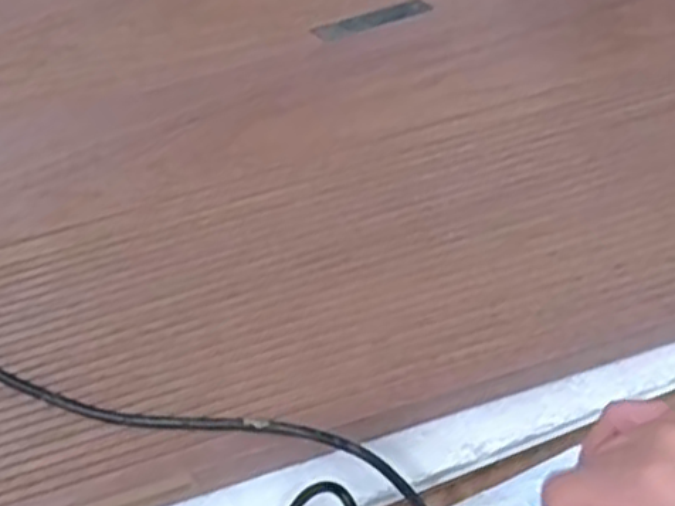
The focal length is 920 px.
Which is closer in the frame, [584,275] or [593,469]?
[593,469]

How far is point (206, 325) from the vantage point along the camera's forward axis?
64.5cm

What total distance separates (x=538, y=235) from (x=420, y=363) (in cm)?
13.2

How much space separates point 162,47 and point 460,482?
1.392ft

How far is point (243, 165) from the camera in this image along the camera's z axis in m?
0.708

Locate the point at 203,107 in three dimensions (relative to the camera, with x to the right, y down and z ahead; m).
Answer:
(-0.107, -0.117, 0.737)

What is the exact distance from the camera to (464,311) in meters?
0.635

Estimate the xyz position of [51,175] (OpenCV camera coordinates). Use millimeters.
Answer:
(-220, -60, 714)

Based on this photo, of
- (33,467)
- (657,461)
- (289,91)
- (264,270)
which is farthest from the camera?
(289,91)

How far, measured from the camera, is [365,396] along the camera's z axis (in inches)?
23.84

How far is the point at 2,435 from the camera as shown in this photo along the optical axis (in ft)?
2.003

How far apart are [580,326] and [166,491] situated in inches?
11.51

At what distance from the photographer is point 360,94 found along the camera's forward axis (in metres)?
0.734

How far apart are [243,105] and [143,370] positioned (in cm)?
23.1

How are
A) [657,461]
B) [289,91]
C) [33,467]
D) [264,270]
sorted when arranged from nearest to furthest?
[657,461]
[33,467]
[264,270]
[289,91]

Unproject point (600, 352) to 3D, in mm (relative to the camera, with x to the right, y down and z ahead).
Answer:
(176, 66, 617)

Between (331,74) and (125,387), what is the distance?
0.299 m

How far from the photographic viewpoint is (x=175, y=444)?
0.592 metres

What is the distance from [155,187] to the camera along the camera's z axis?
69.9cm

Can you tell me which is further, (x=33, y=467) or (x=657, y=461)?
(x=33, y=467)

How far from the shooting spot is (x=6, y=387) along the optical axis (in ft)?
2.062

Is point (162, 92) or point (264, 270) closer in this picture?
point (264, 270)

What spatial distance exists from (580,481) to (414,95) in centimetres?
43.6
